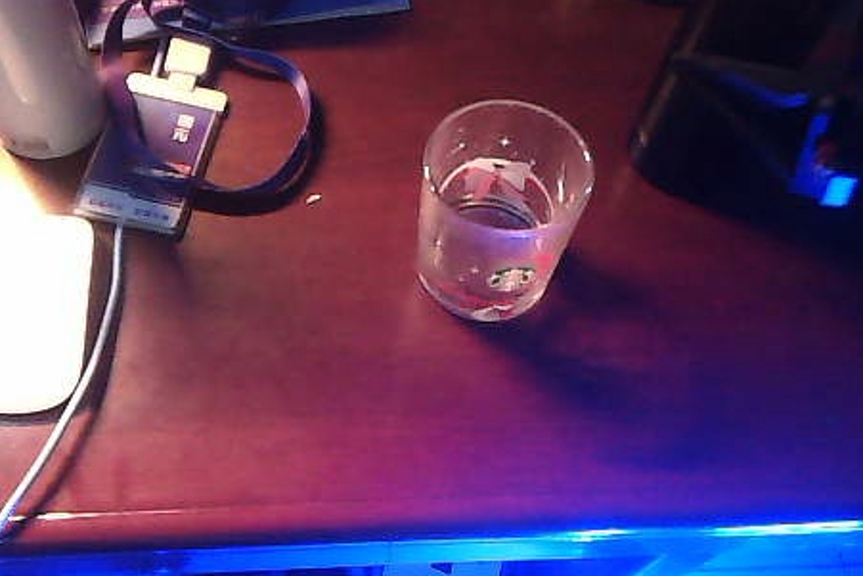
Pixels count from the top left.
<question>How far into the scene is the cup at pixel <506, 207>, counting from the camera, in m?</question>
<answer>0.456 metres.</answer>
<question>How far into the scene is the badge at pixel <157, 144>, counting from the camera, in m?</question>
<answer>0.506 metres.</answer>
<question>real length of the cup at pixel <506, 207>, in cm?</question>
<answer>11.3 centimetres.</answer>
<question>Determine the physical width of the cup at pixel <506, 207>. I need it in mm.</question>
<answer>75 millimetres.</answer>
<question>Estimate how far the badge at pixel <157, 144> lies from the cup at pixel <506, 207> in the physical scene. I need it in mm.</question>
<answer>206 millimetres.</answer>
